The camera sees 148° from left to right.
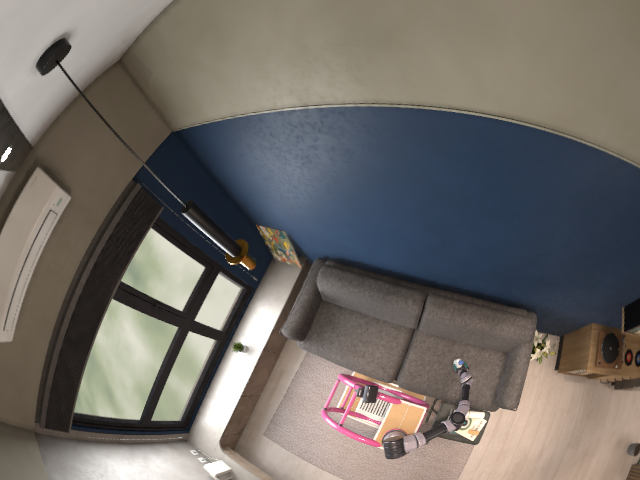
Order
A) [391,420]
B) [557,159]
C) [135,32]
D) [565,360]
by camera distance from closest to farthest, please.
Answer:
[557,159] → [135,32] → [391,420] → [565,360]

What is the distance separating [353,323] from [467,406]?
4.342 feet

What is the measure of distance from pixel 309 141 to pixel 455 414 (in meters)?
1.828

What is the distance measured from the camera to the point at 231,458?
1.797 metres

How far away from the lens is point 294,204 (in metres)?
1.805

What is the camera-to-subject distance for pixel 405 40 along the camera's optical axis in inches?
20.96

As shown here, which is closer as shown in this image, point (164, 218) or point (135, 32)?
point (135, 32)

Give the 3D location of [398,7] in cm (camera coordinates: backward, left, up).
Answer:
(-44.4, -21.8, 64.5)

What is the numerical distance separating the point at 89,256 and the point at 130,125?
892 millimetres

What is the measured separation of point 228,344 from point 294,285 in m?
1.042

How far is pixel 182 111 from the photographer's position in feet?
4.072

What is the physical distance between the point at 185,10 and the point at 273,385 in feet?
10.987

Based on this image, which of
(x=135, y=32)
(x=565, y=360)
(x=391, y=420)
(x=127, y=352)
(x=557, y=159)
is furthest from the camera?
(x=127, y=352)

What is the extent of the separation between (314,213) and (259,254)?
1.186 meters

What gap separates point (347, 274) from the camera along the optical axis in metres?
2.178

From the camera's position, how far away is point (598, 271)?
0.799 metres

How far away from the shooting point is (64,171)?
2.795 ft

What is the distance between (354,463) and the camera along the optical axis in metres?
1.839

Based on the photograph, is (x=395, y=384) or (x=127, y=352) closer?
(x=395, y=384)

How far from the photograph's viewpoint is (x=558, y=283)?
1.109m

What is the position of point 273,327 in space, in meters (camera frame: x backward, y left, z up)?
(-2.494, 0.496, -0.933)

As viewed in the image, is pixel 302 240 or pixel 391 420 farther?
pixel 302 240

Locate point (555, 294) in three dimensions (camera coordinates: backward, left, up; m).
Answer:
(-1.216, -1.758, -0.407)
